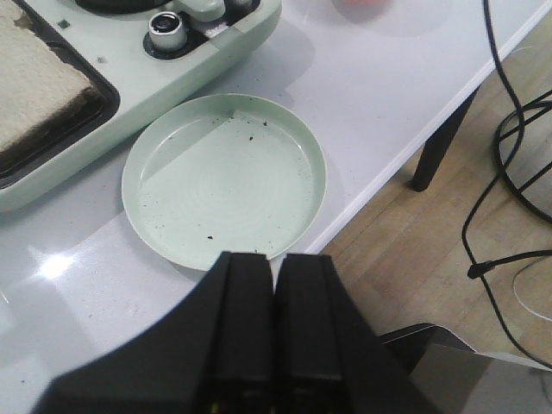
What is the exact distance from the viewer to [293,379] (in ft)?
0.23

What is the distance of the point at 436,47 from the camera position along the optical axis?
1.605 feet

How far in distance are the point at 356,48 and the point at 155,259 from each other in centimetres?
32.1

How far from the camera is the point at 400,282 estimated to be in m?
1.15

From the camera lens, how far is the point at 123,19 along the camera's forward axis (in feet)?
1.39

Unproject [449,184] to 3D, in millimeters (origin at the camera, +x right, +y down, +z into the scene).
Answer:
(523, -11, 1286)

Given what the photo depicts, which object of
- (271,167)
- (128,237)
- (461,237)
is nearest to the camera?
(128,237)

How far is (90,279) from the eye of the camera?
359 millimetres

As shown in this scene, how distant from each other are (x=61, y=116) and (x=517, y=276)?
118.6cm

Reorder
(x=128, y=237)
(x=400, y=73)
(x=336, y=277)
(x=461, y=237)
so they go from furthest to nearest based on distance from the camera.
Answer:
1. (x=461, y=237)
2. (x=400, y=73)
3. (x=128, y=237)
4. (x=336, y=277)

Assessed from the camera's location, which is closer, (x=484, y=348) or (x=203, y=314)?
(x=203, y=314)

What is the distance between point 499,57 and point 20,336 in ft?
1.79

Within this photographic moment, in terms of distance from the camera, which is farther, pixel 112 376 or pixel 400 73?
pixel 400 73

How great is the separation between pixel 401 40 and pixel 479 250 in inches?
34.48

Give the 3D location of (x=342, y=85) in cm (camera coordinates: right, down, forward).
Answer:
(7.2, -11.1, 46.3)

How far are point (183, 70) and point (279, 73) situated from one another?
121mm

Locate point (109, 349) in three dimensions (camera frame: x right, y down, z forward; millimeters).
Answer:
(-130, 127, 333)

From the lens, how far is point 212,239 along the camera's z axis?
0.37 meters

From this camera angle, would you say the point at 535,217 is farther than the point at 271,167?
Yes

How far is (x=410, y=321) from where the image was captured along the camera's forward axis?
1.10 metres

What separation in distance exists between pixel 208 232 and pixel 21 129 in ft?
0.56

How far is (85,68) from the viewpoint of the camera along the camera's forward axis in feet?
1.28

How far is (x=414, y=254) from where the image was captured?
3.877 ft
